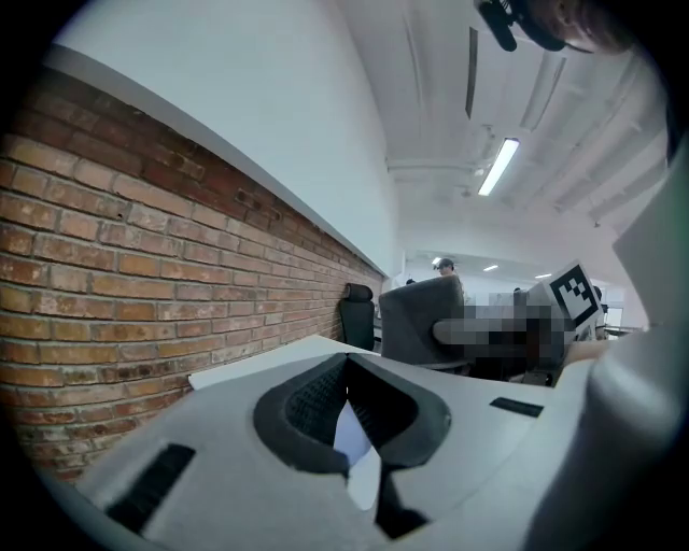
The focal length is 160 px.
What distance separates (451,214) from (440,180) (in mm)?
1050

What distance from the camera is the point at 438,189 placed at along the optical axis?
2.615 metres

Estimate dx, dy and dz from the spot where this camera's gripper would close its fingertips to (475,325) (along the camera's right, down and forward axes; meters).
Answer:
(0.126, -0.001, 0.028)

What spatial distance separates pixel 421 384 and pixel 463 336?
0.118m

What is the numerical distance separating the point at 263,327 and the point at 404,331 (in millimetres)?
672

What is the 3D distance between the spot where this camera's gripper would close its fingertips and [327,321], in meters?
1.208

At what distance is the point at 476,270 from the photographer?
4.205 meters

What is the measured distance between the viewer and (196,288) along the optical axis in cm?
40.3

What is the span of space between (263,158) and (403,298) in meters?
0.544

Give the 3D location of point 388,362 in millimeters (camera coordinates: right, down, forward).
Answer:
(27, 55, 93)

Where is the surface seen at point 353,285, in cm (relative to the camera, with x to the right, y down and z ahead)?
(8.3, 10.4, 154.5)

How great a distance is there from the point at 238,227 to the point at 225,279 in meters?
0.191

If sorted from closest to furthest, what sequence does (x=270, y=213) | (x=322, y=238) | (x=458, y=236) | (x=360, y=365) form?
1. (x=360, y=365)
2. (x=270, y=213)
3. (x=322, y=238)
4. (x=458, y=236)

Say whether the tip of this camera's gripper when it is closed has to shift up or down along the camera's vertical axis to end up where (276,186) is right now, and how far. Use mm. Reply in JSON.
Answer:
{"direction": "up", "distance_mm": 372}

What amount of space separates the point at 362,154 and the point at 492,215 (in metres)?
3.487

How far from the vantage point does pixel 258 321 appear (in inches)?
25.64

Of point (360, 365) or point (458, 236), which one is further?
point (458, 236)

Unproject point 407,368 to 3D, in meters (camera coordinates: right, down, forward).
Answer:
(0.035, 0.053, 0.081)

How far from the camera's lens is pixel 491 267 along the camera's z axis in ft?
12.935

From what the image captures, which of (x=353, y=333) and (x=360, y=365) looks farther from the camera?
(x=353, y=333)

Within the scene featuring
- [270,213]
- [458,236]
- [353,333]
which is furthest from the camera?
[458,236]

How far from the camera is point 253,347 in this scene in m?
0.625

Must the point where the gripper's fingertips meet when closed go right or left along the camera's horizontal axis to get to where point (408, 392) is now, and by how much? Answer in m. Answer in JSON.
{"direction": "right", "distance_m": 0.020}

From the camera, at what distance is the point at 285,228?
74.4 cm

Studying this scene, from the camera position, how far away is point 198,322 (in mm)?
411

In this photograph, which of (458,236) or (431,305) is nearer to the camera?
(431,305)

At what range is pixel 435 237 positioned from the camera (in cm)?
322.3
